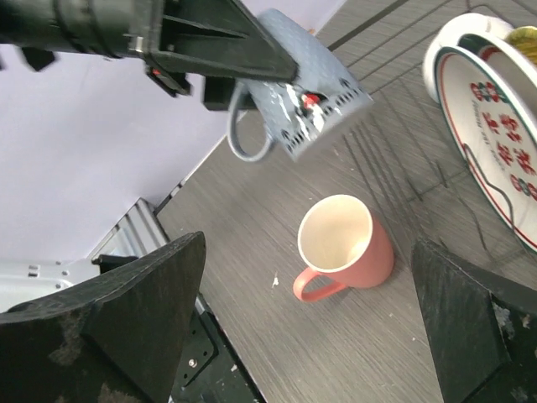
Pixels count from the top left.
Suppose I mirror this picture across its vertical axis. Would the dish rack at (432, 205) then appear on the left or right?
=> left
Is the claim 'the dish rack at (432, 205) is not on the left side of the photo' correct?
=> yes
